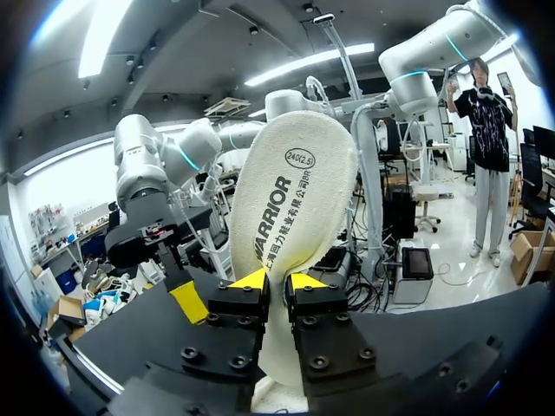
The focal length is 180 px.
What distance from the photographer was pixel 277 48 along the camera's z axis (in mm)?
2842

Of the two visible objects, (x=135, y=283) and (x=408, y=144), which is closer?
(x=135, y=283)

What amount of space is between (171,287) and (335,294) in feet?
0.568

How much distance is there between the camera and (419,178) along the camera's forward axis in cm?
310.2

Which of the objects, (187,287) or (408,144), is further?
(408,144)

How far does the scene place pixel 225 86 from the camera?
4.062 metres

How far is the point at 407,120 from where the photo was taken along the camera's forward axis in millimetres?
610

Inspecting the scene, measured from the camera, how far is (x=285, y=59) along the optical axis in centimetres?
327.0

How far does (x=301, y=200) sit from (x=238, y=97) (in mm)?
5510

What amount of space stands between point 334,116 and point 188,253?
75.36 inches

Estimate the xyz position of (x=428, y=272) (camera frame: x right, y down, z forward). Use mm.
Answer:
(811, 373, 693)

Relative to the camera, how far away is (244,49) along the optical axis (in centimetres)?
268.2

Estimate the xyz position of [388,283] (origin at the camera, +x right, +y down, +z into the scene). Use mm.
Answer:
(693, 510, 937)

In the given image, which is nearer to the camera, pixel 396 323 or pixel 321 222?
pixel 321 222

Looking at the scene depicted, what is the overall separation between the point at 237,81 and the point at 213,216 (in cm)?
393.4

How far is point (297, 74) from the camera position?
3.871m

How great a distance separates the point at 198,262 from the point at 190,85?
13.414 feet

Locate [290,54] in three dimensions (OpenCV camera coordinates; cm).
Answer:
(24.5, -335.7, 309.5)

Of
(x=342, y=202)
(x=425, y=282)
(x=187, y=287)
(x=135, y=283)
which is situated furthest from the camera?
(x=135, y=283)

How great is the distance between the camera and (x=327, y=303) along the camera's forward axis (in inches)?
2.93

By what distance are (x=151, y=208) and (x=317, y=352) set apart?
234 mm

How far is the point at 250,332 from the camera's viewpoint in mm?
61

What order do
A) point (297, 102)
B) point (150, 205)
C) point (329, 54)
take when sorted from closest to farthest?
point (150, 205) → point (297, 102) → point (329, 54)
